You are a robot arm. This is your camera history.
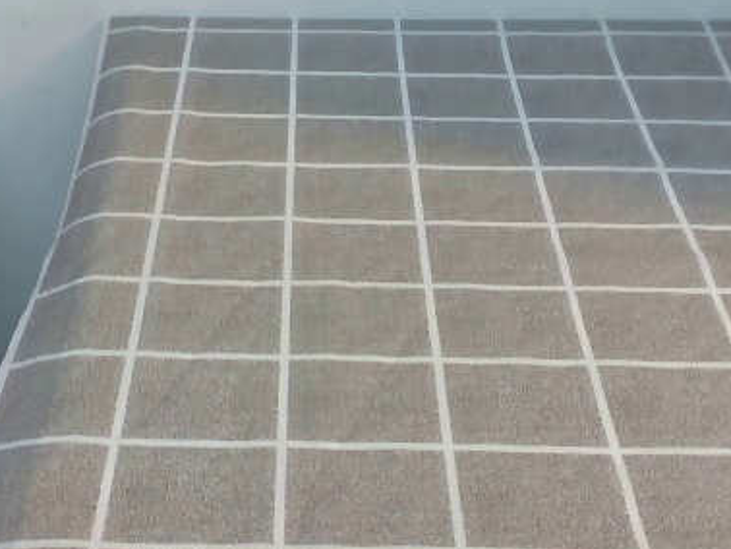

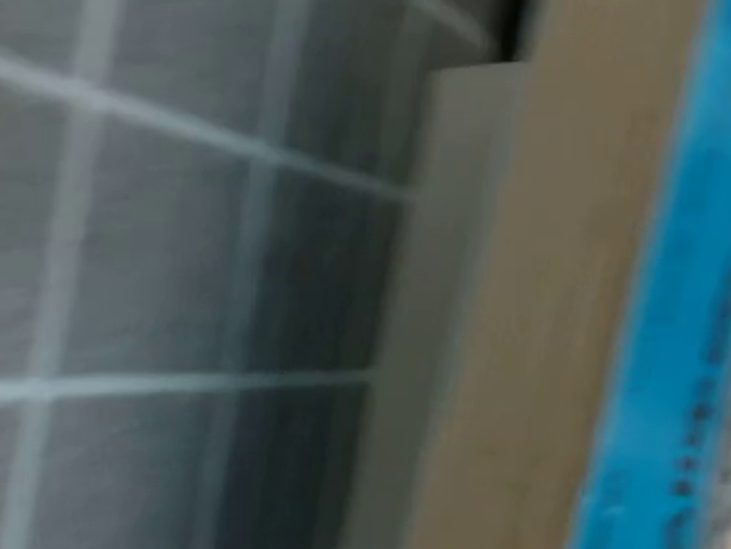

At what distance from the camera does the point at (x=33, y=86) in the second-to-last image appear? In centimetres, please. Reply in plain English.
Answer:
62.2 centimeters, roughly.
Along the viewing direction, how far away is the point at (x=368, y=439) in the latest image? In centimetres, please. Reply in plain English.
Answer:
Roughly 26.1 centimeters.
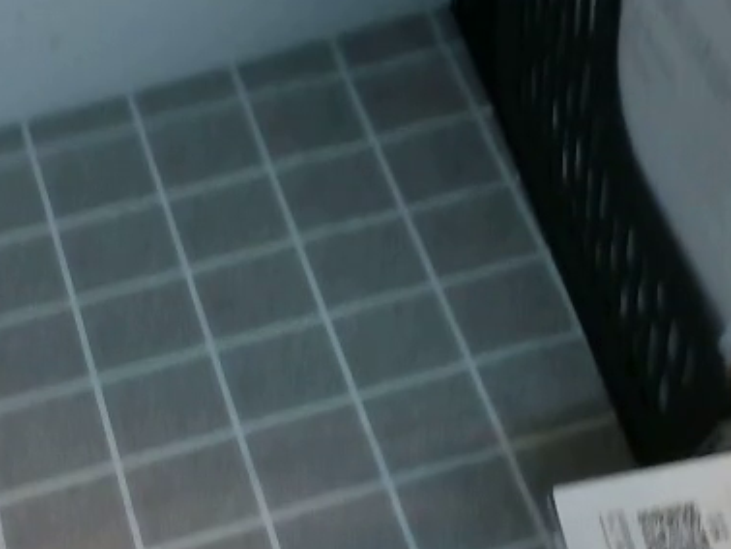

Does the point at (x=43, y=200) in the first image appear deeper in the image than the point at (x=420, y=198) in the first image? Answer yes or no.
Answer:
yes
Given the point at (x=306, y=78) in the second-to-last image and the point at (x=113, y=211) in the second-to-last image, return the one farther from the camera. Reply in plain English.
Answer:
The point at (x=306, y=78) in the second-to-last image is deeper.
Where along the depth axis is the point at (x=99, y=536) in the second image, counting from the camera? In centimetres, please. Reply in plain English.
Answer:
Its depth is about 18.2 centimeters.
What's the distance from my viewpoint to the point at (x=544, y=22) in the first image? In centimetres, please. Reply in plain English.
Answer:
61.2 centimeters, roughly.
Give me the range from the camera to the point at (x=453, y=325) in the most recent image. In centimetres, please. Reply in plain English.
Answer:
50.5 centimeters.
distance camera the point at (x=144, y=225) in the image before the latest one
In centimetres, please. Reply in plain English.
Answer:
Maybe 18.6 centimeters.
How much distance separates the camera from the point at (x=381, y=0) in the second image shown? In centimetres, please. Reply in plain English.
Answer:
Estimated at 24.9 centimeters.
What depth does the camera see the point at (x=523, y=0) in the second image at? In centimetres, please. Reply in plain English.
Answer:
That's 31.6 centimeters.
